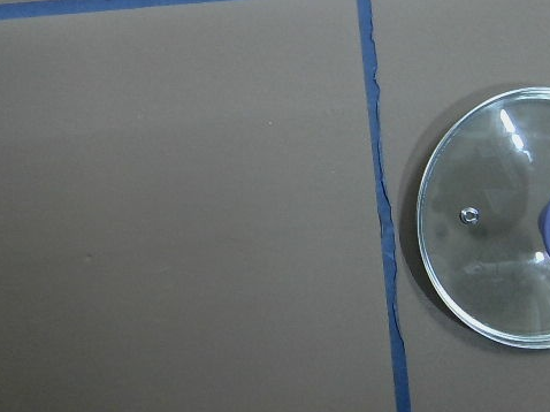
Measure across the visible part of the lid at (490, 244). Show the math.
True size ≈ 15.6 cm
Edges: (490, 99), (490, 337)
Size in pixels = 337 - 99 = 238 px
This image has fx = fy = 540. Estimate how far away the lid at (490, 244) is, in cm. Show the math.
Depth = focal length * true size / size in pixels = 540 * 15.6 / 238 = 35.4 cm
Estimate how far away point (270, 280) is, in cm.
34.7
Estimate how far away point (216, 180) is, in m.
0.345
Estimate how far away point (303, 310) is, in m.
0.348
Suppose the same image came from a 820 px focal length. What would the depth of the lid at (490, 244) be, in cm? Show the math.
Depth = focal length * true size / size in pixels = 820 * 15.6 / 238 = 53.7 cm
